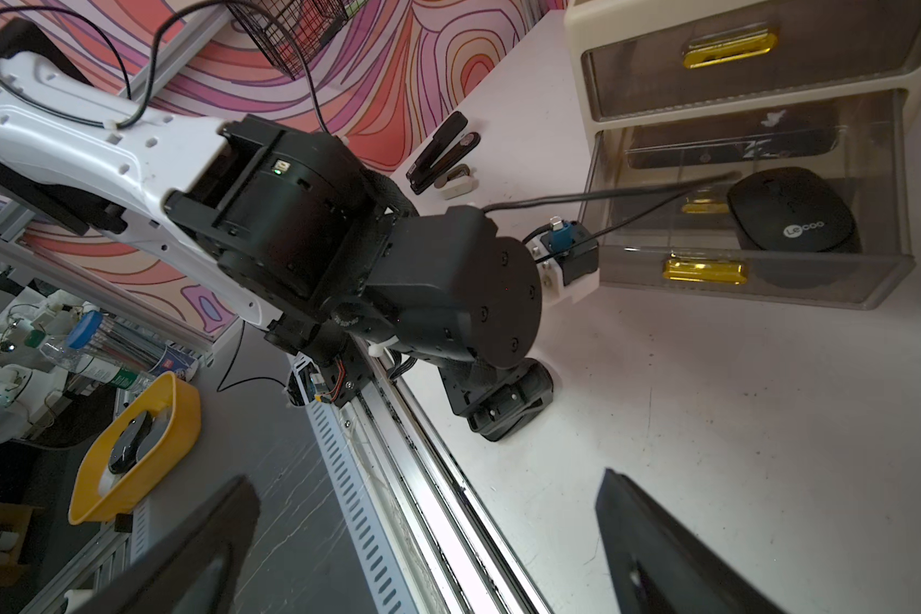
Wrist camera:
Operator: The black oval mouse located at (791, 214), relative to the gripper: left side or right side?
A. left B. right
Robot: B. right
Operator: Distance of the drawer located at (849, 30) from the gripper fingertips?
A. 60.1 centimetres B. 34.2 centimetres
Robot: B. 34.2 centimetres
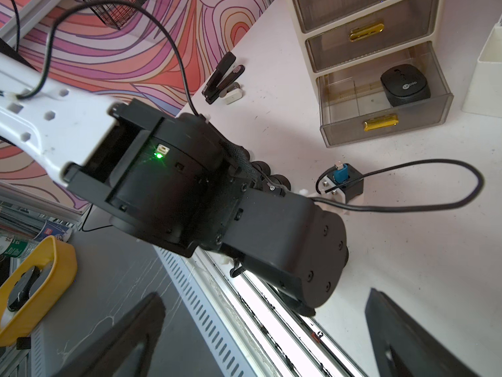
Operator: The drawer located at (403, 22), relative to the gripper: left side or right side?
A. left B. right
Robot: B. right
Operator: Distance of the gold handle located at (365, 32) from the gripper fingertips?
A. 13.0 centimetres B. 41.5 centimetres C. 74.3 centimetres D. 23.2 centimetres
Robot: B. 41.5 centimetres
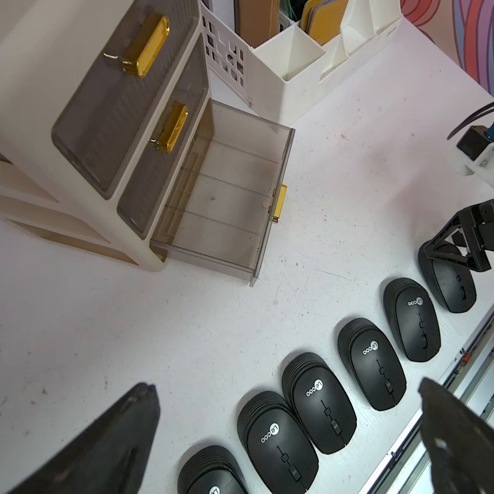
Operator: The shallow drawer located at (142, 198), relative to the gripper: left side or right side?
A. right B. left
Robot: B. left
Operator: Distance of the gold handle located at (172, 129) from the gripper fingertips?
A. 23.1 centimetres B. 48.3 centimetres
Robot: A. 23.1 centimetres
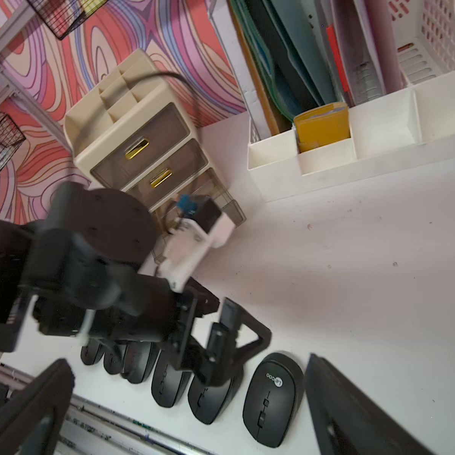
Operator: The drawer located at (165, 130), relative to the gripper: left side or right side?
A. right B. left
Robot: B. left
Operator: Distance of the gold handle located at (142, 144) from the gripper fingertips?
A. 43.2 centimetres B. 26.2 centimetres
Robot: A. 43.2 centimetres
